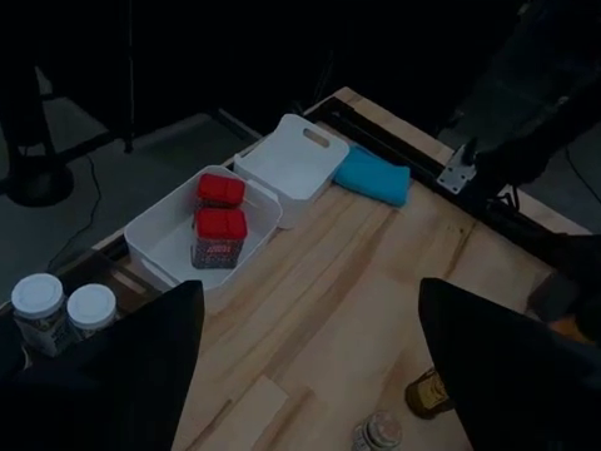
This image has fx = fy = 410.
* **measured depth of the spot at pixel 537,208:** 92 centimetres
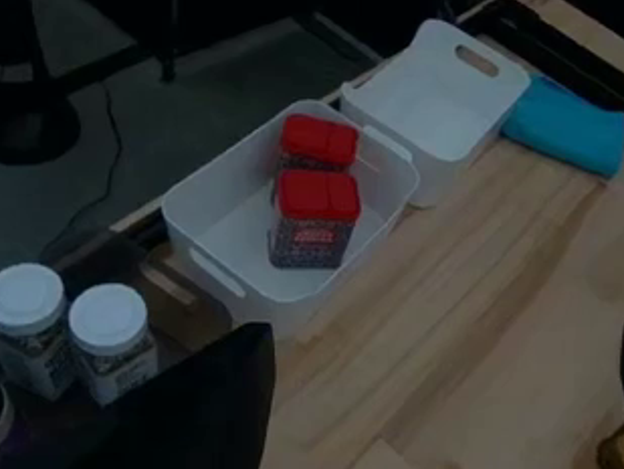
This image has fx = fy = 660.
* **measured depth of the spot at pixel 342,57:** 209 centimetres
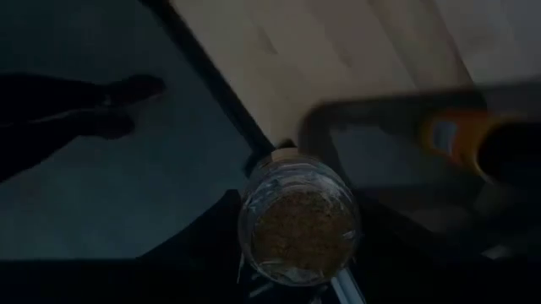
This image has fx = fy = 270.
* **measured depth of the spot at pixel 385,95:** 27 centimetres
